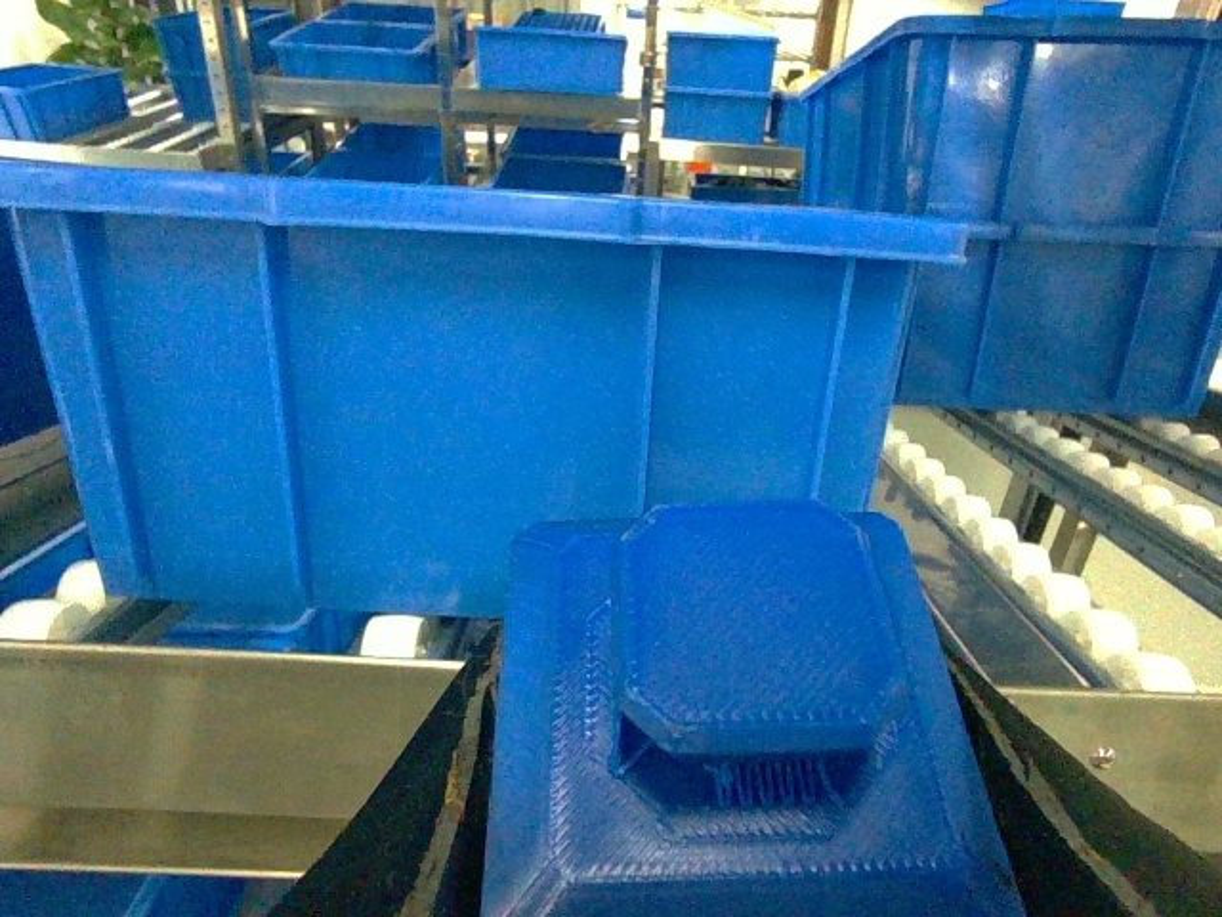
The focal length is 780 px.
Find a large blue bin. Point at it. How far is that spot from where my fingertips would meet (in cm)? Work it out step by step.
Where the fingertips would meet: at (697, 653), depth ≈ 10.0 cm
Large blue bin: at (354, 381), depth ≈ 27.7 cm
Ahead = object depth − fingertip depth = 27.7 − 10.0 = 17.7 cm
Right of the fingertips ≈ -10.8 cm
Down from the fingertips ≈ -5.8 cm
Straight-line distance = √(ahead² + right² + down²) = √(17.7² + (-10.8)² + (-5.8)²) = 21.5 cm
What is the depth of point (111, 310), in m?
0.268
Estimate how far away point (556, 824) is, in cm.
6.0
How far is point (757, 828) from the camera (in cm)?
6.2
